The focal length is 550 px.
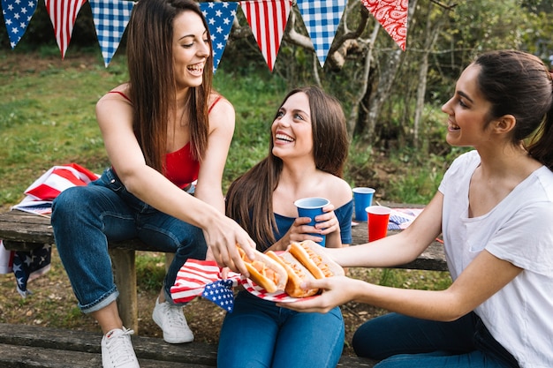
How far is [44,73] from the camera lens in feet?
40.2

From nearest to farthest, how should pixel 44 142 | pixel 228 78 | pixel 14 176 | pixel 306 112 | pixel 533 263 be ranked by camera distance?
pixel 533 263
pixel 306 112
pixel 14 176
pixel 44 142
pixel 228 78

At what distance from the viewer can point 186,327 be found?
2582 mm

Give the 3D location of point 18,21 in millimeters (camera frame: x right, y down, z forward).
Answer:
(-1620, -1023, 3471)

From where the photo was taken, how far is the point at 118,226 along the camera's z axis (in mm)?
2627

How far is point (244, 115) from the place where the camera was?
8102 mm

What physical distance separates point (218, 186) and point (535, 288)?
1444mm

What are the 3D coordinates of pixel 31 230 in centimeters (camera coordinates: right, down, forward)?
(-125, 24, 281)

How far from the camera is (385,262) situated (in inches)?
96.3

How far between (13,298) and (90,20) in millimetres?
12323

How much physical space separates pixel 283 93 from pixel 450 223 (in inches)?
267

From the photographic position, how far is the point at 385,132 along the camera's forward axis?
6922 millimetres

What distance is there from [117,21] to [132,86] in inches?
36.4

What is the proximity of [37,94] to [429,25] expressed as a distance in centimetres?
738

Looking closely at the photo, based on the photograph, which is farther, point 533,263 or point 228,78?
point 228,78

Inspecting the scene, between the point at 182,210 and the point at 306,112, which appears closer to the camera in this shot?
the point at 182,210

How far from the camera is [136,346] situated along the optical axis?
2518 millimetres

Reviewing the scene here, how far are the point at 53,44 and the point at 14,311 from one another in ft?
42.1

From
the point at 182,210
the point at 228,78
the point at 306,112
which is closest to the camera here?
the point at 182,210

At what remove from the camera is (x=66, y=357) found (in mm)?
2477

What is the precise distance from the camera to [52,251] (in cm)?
468

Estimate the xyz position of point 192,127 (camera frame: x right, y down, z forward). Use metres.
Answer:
(-0.41, -0.28, 2.71)

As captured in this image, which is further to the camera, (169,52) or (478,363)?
(169,52)
